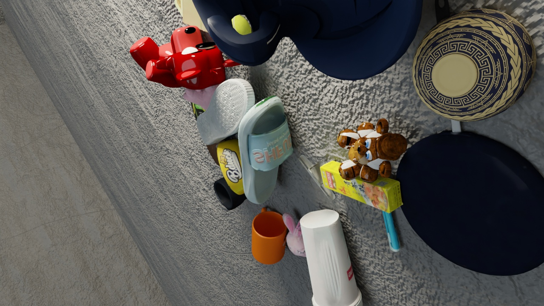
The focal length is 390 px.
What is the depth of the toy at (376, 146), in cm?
53.6
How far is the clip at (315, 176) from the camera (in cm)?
69.1
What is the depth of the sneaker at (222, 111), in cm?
76.2
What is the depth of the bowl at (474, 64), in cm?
38.7
